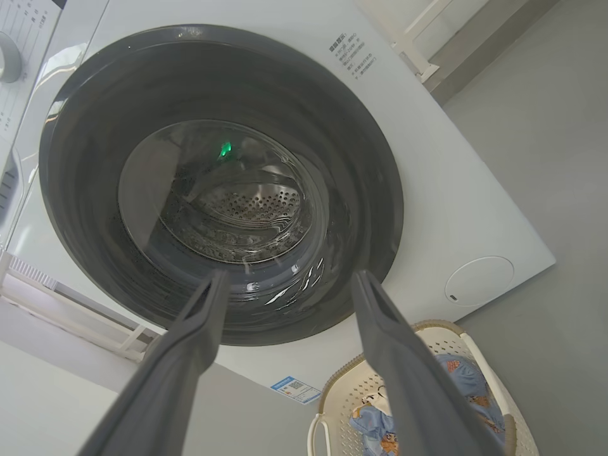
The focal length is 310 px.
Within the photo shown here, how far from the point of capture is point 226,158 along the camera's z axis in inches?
16.91

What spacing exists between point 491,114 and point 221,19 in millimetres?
860

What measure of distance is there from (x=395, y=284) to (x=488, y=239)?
0.152 m

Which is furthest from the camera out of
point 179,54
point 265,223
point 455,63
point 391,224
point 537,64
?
point 455,63

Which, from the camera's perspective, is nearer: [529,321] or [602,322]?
[602,322]

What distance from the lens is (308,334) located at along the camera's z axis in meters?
0.532

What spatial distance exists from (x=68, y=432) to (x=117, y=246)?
60.55 inches

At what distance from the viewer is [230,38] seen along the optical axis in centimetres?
29.6

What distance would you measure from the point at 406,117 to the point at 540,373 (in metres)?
0.419

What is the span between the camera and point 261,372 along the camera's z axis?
0.648m

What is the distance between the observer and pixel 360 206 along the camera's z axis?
0.404 meters

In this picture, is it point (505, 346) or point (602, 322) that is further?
point (505, 346)

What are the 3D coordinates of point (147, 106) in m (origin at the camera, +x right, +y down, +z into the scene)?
(-0.173, -0.134, 0.341)

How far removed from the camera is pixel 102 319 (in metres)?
1.849

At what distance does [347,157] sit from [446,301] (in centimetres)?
34.2

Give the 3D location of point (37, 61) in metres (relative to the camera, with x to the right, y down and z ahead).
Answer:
(-0.307, -0.194, 0.342)

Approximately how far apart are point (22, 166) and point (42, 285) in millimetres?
1816

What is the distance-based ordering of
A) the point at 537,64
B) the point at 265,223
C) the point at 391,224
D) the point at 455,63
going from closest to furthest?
the point at 391,224 < the point at 265,223 < the point at 537,64 < the point at 455,63

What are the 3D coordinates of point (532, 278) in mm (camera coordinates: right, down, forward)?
(393, 87, 558)

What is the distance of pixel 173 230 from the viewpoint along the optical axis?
48.9 centimetres

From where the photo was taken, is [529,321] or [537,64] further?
[537,64]

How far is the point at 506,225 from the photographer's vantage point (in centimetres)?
47.6

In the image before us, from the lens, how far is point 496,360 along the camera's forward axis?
515mm
